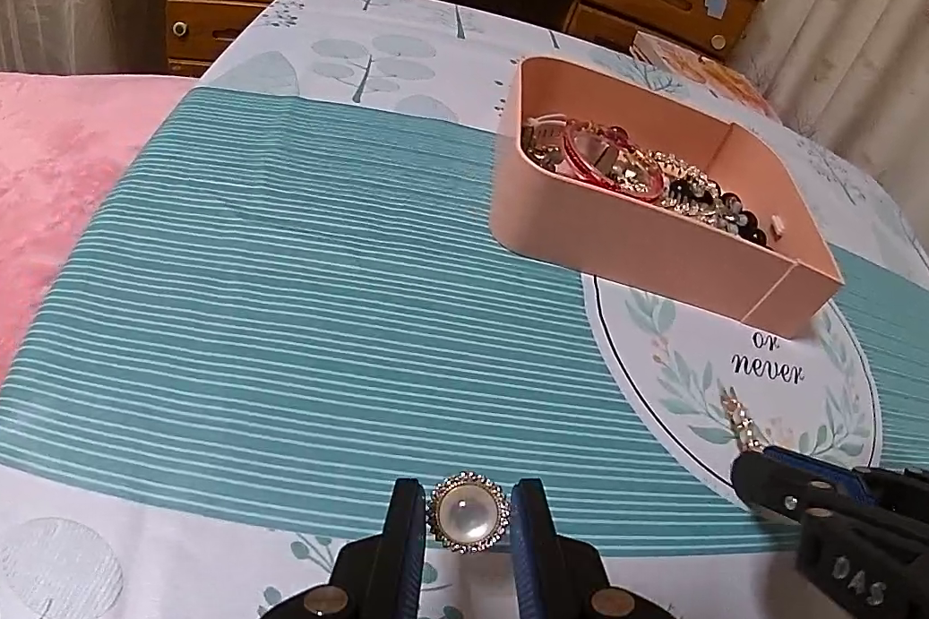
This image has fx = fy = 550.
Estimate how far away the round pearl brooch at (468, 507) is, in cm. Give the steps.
Physical size ~ 2.0 cm
Opposite edges: (468, 471), (468, 553)
Apparent size = 553 - 471 = 82 px
Distance = focal length * physical size / apparent size = 550 * 2.0 / 82 = 13.4 cm
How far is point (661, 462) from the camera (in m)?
0.200
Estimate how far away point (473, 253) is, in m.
0.236
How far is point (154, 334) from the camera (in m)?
0.178
